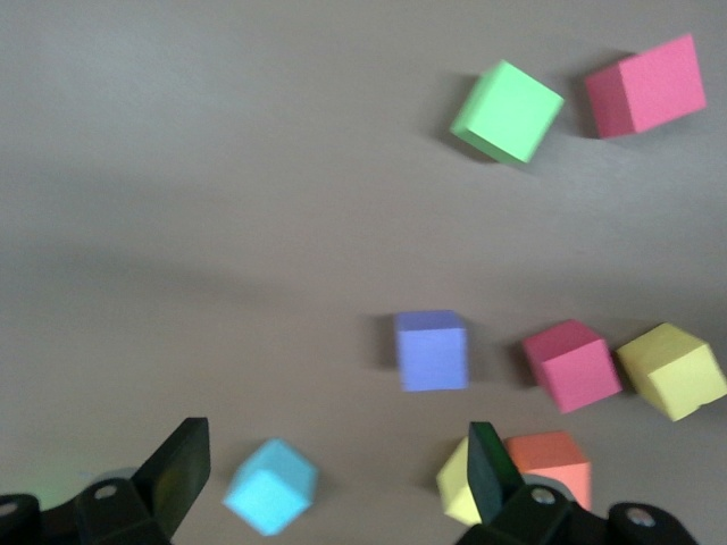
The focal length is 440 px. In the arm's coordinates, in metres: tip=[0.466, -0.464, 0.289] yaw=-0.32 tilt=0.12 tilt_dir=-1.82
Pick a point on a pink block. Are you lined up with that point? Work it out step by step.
Pink block: pixel (652, 87)
Where the gripper would land: (354, 278)
Gap right in the picture ≈ 0.250 m
Gap up in the picture ≈ 0.170 m
Picture right, in the arm's axes = (cos(yaw), sin(yaw)) = (cos(-0.32), sin(-0.32)) = (0.949, -0.315)
Picture up, in the arm's axes = (-sin(yaw), cos(yaw)) = (0.315, 0.949)
Move = gap right * picture right + gap up * picture up = 0.250 * (0.949, -0.315) + 0.170 * (0.315, 0.949) = (0.291, 0.083) m
Goal = tip + move = (0.466, -0.464) + (0.291, 0.083) = (0.757, -0.381) m
Distance to move = sqrt(0.291^2 + 0.083^2) = 0.303 m
Lined up (within 0.02 m)? 0.303 >= 0.02, so no
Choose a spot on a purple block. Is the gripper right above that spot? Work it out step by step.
Purple block: pixel (429, 335)
Where the gripper would land: (354, 278)
Gap right in the picture ≈ 0.070 m
Gap up in the picture ≈ -0.043 m
Picture right, in the arm's axes = (cos(yaw), sin(yaw)) = (cos(-0.32), sin(-0.32)) = (0.949, -0.315)
Picture up, in the arm's axes = (-sin(yaw), cos(yaw)) = (0.315, 0.949)
Move = gap right * picture right + gap up * picture up = 0.070 * (0.949, -0.315) + (-0.043) * (0.315, 0.949) = (0.053, -0.063) m
Goal = tip + move = (0.466, -0.464) + (0.053, -0.063) = (0.519, -0.527) m
Distance to move = sqrt(0.053^2 + (-0.063)^2) = 0.082 m
Lined up (within 0.02 m)? 0.082 >= 0.02, so no
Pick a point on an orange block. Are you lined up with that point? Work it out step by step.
Orange block: pixel (551, 454)
Where the gripper would land: (354, 278)
Gap right in the picture ≈ 0.206 m
Gap up in the picture ≈ -0.188 m
Picture right, in the arm's axes = (cos(yaw), sin(yaw)) = (cos(-0.32), sin(-0.32)) = (0.949, -0.315)
Picture up, in the arm's axes = (-sin(yaw), cos(yaw)) = (0.315, 0.949)
Move = gap right * picture right + gap up * picture up = 0.206 * (0.949, -0.315) + (-0.188) * (0.315, 0.949) = (0.136, -0.243) m
Goal = tip + move = (0.466, -0.464) + (0.136, -0.243) = (0.602, -0.707) m
Distance to move = sqrt(0.136^2 + (-0.243)^2) = 0.278 m
Lined up (within 0.02 m)? 0.278 >= 0.02, so no
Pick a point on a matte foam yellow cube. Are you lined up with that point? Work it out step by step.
Matte foam yellow cube: pixel (673, 368)
Where the gripper would land: (354, 278)
Gap right in the picture ≈ 0.305 m
Gap up in the picture ≈ -0.081 m
Picture right, in the arm's axes = (cos(yaw), sin(yaw)) = (cos(-0.32), sin(-0.32)) = (0.949, -0.315)
Picture up, in the arm's axes = (-sin(yaw), cos(yaw)) = (0.315, 0.949)
Move = gap right * picture right + gap up * picture up = 0.305 * (0.949, -0.315) + (-0.081) * (0.315, 0.949) = (0.264, -0.173) m
Goal = tip + move = (0.466, -0.464) + (0.264, -0.173) = (0.730, -0.637) m
Distance to move = sqrt(0.264^2 + (-0.173)^2) = 0.316 m
Lined up (within 0.02 m)? 0.316 >= 0.02, so no
